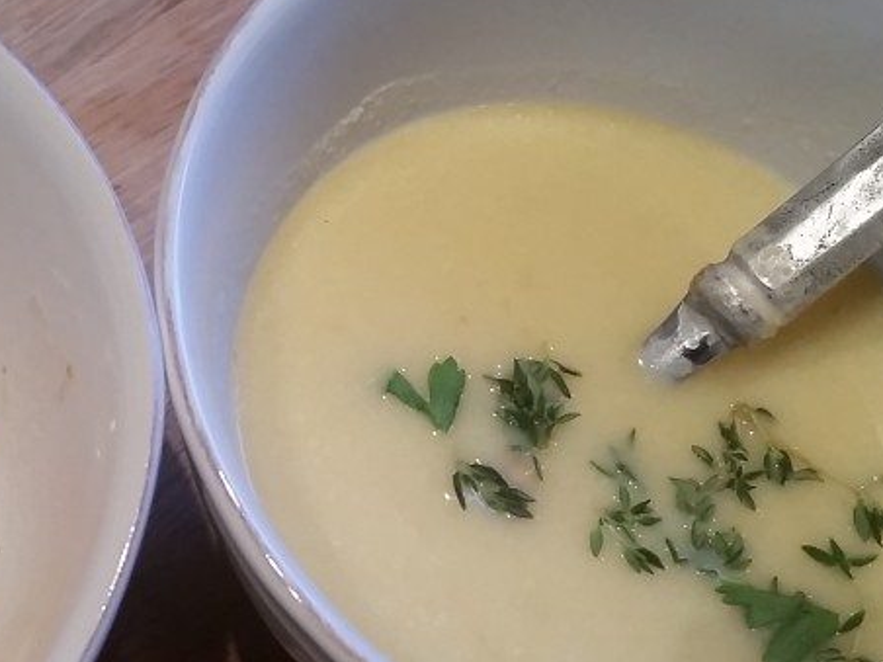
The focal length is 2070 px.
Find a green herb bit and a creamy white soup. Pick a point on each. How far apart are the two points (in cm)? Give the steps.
Green herb bit: pixel (782, 621), depth ≈ 27.1 cm
Creamy white soup: pixel (639, 475), depth ≈ 28.4 cm
Difference across the image ≈ 2.5 cm
Depth difference = 28.4 - 27.1 = 1.3 cm
Straight-line distance = sqrt(difference across the image^2 + depth difference^2) = sqrt(2.5^2 + 1.3^2) = 2.8 cm
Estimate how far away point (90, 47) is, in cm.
32.8
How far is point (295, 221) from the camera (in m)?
0.298
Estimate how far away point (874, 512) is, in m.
0.287
